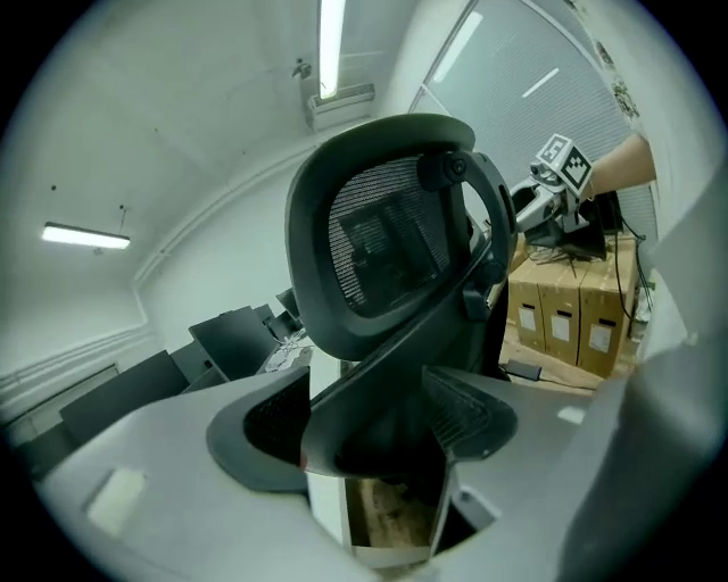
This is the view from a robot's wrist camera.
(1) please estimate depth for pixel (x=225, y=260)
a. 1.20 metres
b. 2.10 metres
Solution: b.
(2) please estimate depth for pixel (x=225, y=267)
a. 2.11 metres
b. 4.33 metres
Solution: a.
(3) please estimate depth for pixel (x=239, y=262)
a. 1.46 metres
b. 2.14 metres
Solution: b.
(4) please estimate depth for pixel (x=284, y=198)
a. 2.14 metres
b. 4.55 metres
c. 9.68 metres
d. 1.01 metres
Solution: a.
